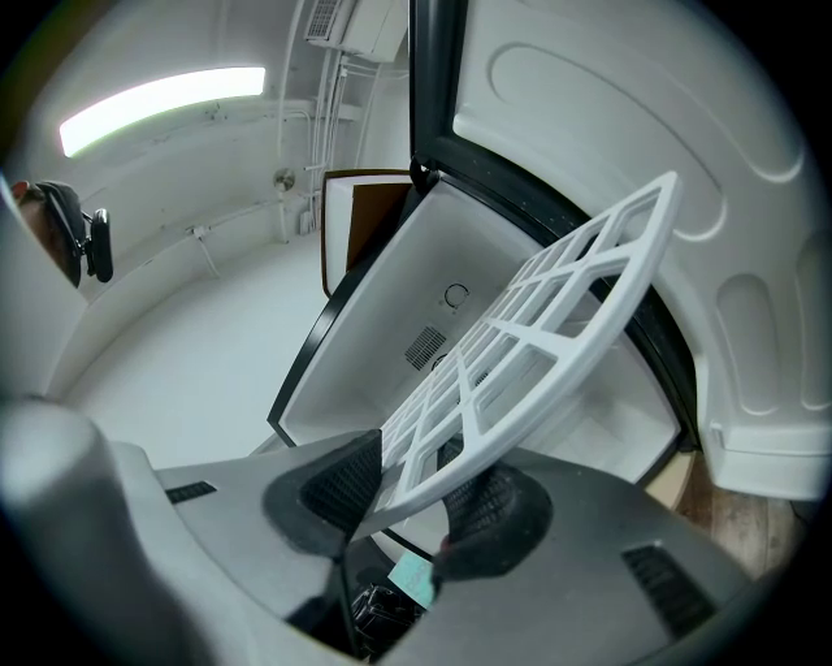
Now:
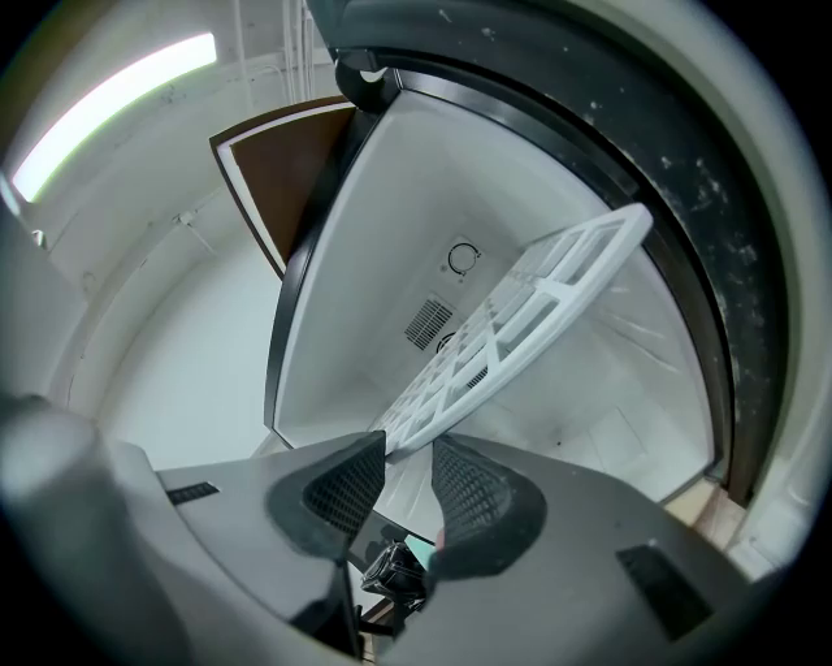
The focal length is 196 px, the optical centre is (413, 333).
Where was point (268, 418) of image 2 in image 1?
[276, 411]
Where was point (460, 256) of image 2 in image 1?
[454, 294]
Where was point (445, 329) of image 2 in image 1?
[439, 351]
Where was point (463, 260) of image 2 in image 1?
[456, 297]
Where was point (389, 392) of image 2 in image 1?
[383, 411]
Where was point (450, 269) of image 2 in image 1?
[446, 304]
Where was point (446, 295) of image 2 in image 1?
[441, 324]
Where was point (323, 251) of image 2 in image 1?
[379, 264]
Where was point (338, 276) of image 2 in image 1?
[380, 285]
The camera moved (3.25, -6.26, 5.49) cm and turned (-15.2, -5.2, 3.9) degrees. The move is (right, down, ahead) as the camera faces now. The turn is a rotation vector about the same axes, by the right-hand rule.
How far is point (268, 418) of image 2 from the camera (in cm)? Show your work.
Same point in image 1: (276, 411)
Lens distortion: too large to triangulate
Depth by eye ≈ 22.7 cm
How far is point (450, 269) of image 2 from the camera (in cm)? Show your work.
Same point in image 1: (446, 304)
Lens distortion: small
Without the rotation = (446, 304) rotated by (15.2, 5.2, -3.9) degrees = (464, 243)
Disparity in y = 243 - 269 = -26 px
Pixels from centre = 243 - 333 = -90 px
Depth = (focal length * move down - pixels from centre * move ahead) / disparity = (196 * (-6.26) - (-90) * 5.49) / (-26) = (-1226.96 - (-494.1)) / (-26) = -732.86 / (-26) = 28.2 cm
